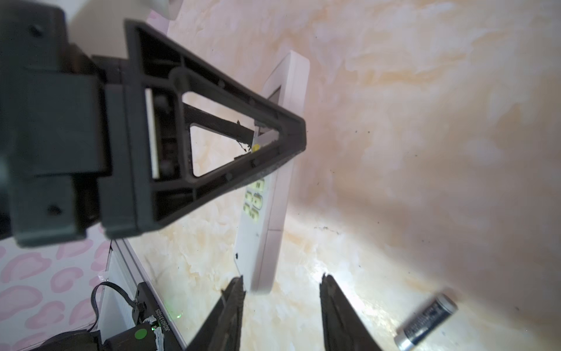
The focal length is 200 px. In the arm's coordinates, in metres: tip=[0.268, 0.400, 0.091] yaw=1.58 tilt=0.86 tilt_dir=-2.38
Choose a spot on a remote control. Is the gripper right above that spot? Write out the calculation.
Remote control: at (270, 213)
Where the gripper would land: (339, 253)
Error right in the picture ≈ -0.005 m
Error up in the picture ≈ 0.034 m
Picture right, in the arm's axes = (cos(yaw), sin(yaw)) = (cos(1.58), sin(1.58)) = (-0.009, 1.000)
Picture up, in the arm's axes = (-sin(yaw), cos(yaw)) = (-1.000, -0.009)
Move = error right * picture right + error up * picture up = -0.005 * (-0.009, 1.000) + 0.034 * (-1.000, -0.009) = (-0.034, -0.005) m
Goal = tip + move = (0.268, 0.400) + (-0.034, -0.005) = (0.234, 0.395) m
Distance to move = sqrt((-0.034)^2 + (-0.005)^2) = 0.034 m
Lined up (within 0.02 m)? 0.034 >= 0.02, so no
